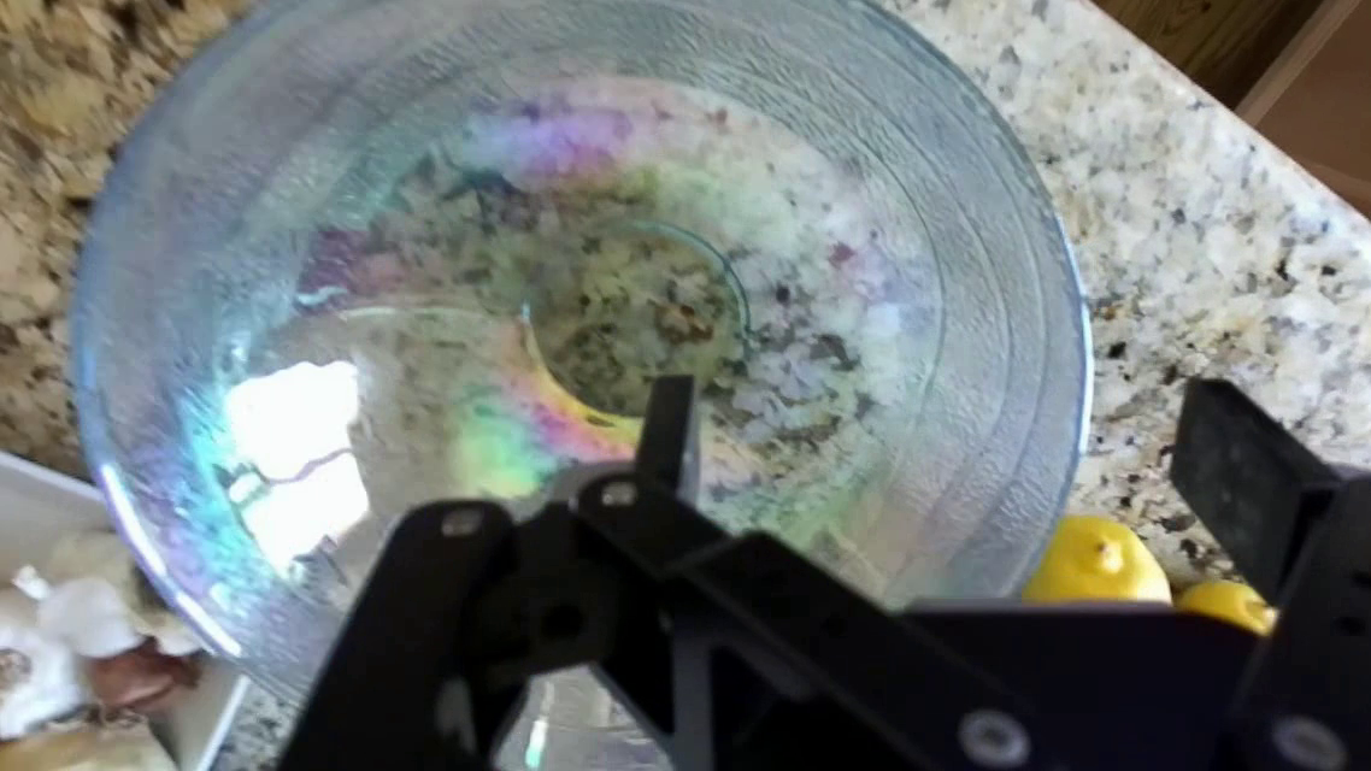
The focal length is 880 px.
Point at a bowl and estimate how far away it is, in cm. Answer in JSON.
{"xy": [564, 158], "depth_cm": 33.0}
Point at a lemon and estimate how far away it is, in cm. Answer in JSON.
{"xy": [1100, 564], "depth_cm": 36.2}
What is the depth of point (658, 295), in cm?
35.4
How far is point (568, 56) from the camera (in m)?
0.310
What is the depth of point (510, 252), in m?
0.343
